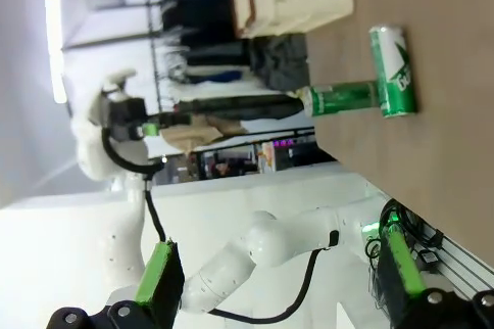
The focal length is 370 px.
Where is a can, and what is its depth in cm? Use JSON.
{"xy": [396, 95], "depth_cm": 48.9}
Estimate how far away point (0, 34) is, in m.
1.899
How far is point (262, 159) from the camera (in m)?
2.576
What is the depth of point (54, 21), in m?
2.311
